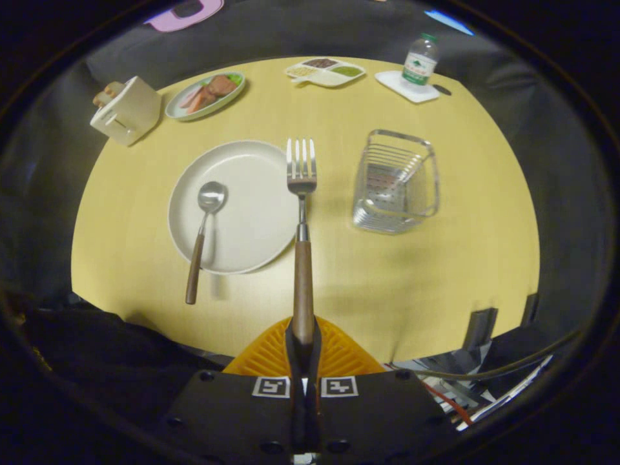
1. Report the depth value at the white plate @ column 250, row 193. No need to be exact. Spell it out.
Thirty centimetres.
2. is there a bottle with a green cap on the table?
Yes, there is.
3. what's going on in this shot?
A gripper holds a fork over a light wood table set with a round plate and spoon, a clear ribbed container, some food dishes and a bottle.
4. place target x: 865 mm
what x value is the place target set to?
865 mm
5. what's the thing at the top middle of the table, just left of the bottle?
A divided dish with food in it
6. what's the real distance the spoon @ column 196, row 268 to the round yellow table @ column 404, row 285
No need to be exact. Spell it out.
Twenty-seven centimetres.
7. Is it more than 50 centimetres from the camera to the spoon @ column 196, row 268?
Nope.
